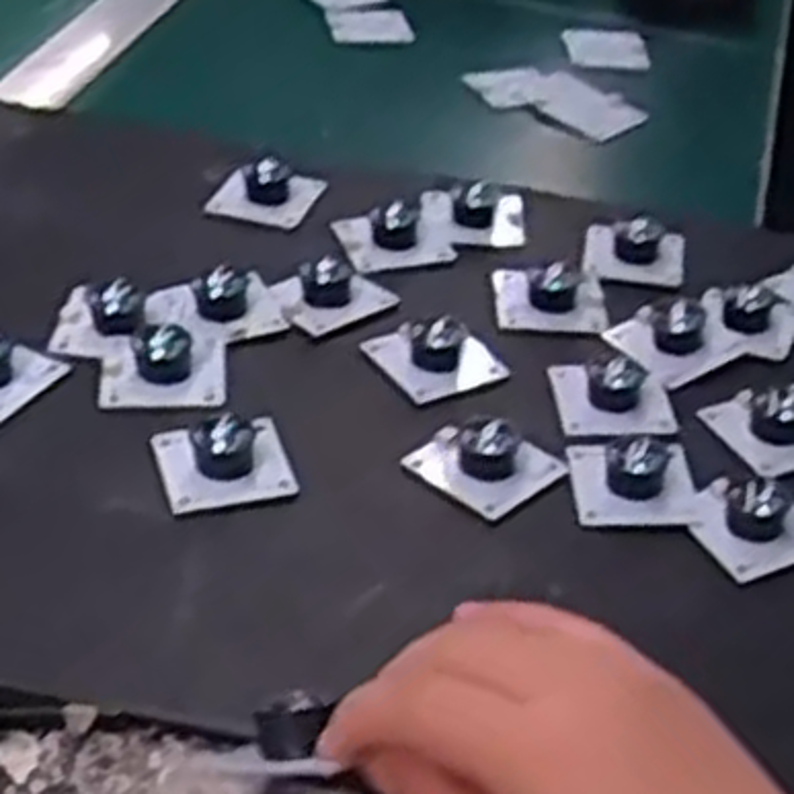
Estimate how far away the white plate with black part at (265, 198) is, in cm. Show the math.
Edge pixels: (203, 210), (327, 184)
Real size ≈ 5.7 cm
Apparent size = √((327 - 203)² + (210 - 184)²) = 127 px
Focal length ≈ 1500 px
Depth = focal length × real size / apparent size = 1500 × 5.7 / 127 = 67.3 cm
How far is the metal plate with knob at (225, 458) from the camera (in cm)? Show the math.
Edge pixels: (159, 476), (286, 453)
Real size ≈ 4.4 cm
Apparent size = √((286 - 159)² + (476 - 453)²) = 129 px
Depth = focal length × real size / apparent size = 1500 × 4.4 / 129 = 51.2 cm
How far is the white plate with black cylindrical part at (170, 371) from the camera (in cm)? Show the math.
Edge pixels: (101, 365), (226, 366)
Real size ≈ 4.7 cm
Apparent size = √((226 - 101)² + (366 - 365)²) = 125 px
Depth = focal length × real size / apparent size = 1500 × 4.7 / 125 = 56.4 cm
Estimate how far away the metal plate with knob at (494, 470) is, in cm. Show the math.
Edge pixels: (401, 460), (567, 473)
Real size ≈ 5.9 cm
Apparent size = √((567 - 401)² + (473 - 460)²) = 167 px
Depth = focal length × real size / apparent size = 1500 × 5.9 / 167 = 53.0 cm
